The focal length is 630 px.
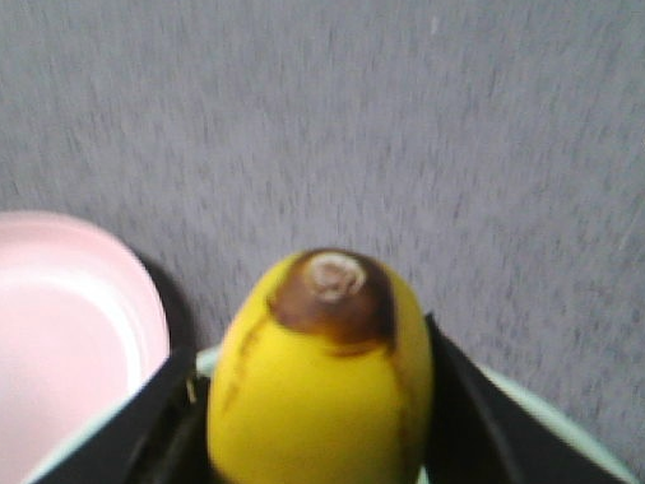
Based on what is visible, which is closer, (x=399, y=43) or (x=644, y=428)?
(x=644, y=428)

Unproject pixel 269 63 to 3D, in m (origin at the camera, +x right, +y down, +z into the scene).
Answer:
(-0.034, -0.116, 0.403)

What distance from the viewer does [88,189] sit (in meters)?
0.365

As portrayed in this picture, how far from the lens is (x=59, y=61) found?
1.409ft

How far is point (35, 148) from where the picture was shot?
0.389 m

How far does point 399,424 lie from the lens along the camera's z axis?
3.47 inches

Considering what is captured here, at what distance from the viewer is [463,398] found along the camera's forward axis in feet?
0.295

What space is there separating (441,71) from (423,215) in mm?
105

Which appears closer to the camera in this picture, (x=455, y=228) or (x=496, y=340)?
(x=496, y=340)

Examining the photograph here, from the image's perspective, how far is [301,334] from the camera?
88 millimetres

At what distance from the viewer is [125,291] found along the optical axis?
0.306m

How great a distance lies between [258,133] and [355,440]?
0.303 m

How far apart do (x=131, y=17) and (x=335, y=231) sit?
0.799 feet

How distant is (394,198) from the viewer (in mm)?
336

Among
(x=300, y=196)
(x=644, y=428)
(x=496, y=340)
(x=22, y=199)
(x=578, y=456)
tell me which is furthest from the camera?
(x=22, y=199)

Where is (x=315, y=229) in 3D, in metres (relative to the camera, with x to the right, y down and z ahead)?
(-0.004, -0.006, 0.330)

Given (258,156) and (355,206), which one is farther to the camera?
(258,156)

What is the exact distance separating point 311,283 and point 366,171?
0.261 m

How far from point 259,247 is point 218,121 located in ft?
0.323

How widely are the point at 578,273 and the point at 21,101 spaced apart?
35.7 cm

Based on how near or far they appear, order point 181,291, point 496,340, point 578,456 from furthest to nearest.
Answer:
1. point 181,291
2. point 496,340
3. point 578,456

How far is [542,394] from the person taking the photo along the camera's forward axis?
10.73 inches

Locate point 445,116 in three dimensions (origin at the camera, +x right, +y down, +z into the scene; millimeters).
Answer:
(70, -72, 361)
